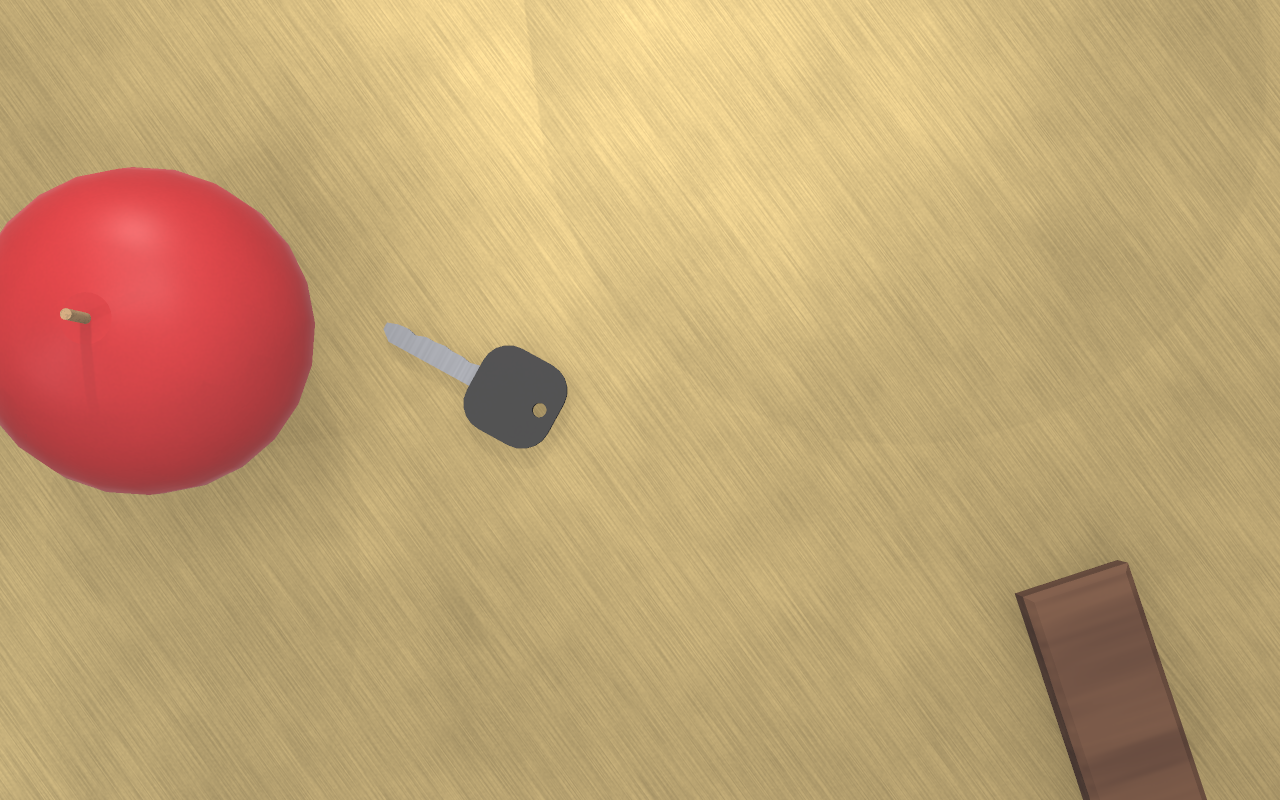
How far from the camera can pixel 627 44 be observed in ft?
1.226

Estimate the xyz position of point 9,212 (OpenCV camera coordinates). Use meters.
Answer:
(-0.177, -0.053, 0.373)

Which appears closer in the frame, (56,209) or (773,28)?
(56,209)

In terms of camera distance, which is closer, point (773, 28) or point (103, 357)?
point (103, 357)

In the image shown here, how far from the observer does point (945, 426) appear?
370 mm

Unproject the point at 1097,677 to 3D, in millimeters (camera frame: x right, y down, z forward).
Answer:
(123, 75, 356)

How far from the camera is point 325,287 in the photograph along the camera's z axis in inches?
14.64

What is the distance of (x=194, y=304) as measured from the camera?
0.989 feet

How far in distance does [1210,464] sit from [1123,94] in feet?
0.350

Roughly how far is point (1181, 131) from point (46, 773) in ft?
1.196

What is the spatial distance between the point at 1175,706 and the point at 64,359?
295mm

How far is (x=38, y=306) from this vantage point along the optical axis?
0.297 metres

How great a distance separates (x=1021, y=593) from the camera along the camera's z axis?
36.4 centimetres

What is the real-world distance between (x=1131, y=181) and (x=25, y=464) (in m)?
0.320

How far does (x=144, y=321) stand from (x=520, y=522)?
0.388ft

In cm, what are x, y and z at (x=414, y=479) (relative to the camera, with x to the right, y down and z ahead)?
(-6.3, 2.2, 37.0)

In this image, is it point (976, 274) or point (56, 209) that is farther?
point (976, 274)

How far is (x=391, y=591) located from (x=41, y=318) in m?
0.121

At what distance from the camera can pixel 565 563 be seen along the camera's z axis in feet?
1.212

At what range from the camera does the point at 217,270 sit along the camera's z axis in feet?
1.004

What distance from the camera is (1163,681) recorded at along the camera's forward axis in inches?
14.04
